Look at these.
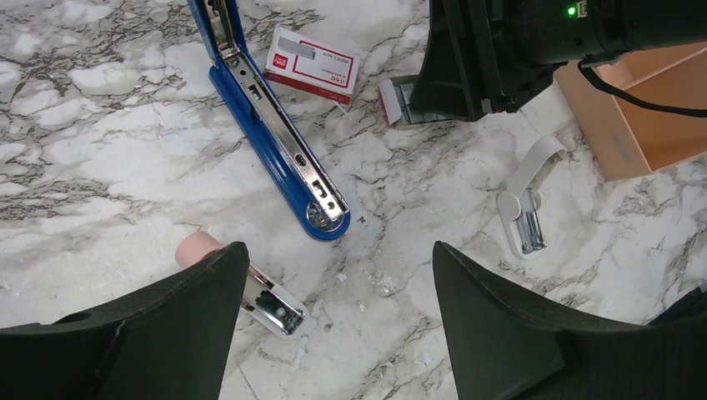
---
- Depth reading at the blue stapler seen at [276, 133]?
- Approximately 24.5 centimeters.
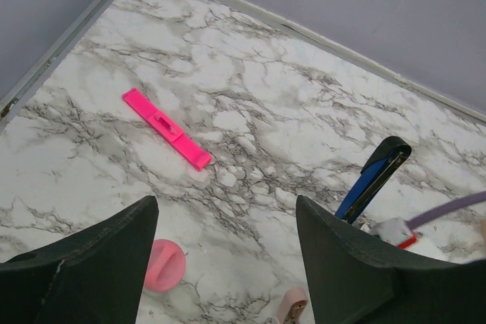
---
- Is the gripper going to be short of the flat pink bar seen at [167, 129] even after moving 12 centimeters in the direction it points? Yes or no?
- Yes.
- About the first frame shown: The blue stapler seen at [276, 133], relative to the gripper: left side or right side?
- Left.
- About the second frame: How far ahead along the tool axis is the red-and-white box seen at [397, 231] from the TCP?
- Approximately 2.3 centimeters.
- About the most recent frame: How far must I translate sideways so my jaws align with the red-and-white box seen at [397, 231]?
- 12.9 centimeters to the right.
